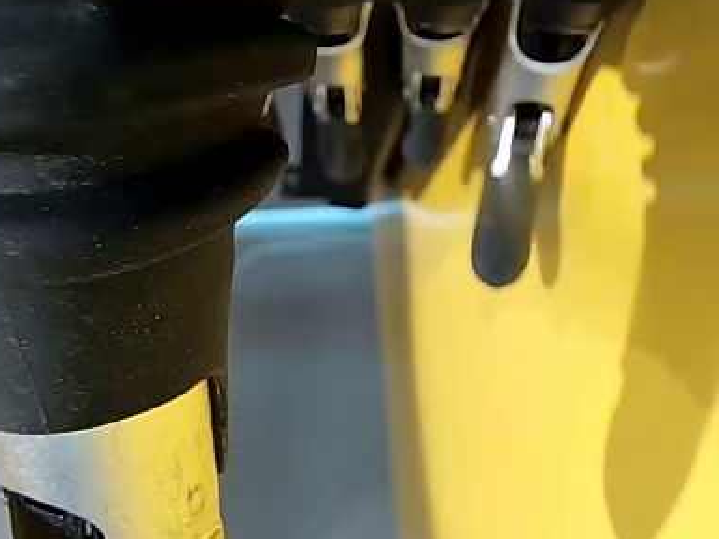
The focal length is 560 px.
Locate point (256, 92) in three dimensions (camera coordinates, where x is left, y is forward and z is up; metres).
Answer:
(0.012, 0.062, 0.020)

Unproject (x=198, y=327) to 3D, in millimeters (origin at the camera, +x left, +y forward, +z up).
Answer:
(21, 73, -7)

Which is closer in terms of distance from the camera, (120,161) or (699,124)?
(120,161)

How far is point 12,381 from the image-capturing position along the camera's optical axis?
66mm

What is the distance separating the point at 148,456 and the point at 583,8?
0.365 ft

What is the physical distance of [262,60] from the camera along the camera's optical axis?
59 millimetres

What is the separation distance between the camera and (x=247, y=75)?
5.8cm

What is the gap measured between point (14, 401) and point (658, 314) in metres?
0.12

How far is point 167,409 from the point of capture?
7.5cm

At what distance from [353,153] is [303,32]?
8.5cm

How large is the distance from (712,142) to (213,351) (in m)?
0.09

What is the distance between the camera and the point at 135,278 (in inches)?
2.48

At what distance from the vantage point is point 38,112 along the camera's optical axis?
48mm

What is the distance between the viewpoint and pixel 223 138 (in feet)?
0.21

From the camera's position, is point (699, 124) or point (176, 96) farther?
point (699, 124)

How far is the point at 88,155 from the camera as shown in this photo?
5.4 cm

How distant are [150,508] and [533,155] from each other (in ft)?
0.35

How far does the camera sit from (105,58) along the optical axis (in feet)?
0.15

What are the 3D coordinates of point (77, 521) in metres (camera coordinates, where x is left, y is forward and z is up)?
(0.039, 0.079, -0.035)
